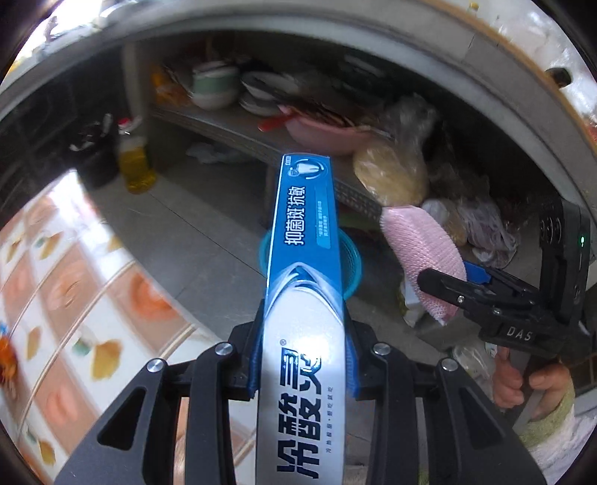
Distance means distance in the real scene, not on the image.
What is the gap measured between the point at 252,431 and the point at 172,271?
66.1 centimetres

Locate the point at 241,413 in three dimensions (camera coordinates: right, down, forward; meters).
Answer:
(-0.044, 0.126, 0.143)

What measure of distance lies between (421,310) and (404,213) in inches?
23.69

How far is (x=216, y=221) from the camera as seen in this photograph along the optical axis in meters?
0.811

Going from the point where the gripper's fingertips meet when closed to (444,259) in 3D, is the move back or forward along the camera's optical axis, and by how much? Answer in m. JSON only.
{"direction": "forward", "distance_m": 0.048}

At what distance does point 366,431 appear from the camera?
19.92 inches

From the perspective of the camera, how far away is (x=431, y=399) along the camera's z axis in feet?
0.201

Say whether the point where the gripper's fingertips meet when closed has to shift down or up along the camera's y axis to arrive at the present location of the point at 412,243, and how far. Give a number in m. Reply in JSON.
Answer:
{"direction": "up", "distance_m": 0.041}

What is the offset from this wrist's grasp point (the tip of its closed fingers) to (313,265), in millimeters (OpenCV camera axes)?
(7, -28, -23)

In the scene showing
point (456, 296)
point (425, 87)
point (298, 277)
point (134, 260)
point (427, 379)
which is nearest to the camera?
point (427, 379)

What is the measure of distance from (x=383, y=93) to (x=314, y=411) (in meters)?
0.803

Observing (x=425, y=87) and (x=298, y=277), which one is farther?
(x=425, y=87)

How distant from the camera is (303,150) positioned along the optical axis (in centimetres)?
53.3

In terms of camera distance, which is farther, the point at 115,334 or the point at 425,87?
the point at 425,87

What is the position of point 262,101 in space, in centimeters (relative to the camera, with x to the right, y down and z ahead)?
(-10.5, -43.8, 56.5)

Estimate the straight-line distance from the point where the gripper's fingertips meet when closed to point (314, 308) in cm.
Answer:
3.7

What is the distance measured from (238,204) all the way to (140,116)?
0.568m

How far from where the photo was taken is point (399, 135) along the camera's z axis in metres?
0.441

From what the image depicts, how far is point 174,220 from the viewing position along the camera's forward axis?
2.552 ft

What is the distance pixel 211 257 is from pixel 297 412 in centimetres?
72.1

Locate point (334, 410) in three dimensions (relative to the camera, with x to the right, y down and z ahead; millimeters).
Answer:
(14, 61, 71)

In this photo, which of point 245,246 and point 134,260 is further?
point 245,246

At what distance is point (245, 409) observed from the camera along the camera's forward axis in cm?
14.5

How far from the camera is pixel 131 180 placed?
2.494 ft

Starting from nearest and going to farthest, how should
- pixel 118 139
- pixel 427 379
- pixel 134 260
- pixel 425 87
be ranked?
pixel 427 379, pixel 134 260, pixel 425 87, pixel 118 139

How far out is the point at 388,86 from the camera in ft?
1.798

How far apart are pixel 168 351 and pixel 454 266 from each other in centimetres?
26.3
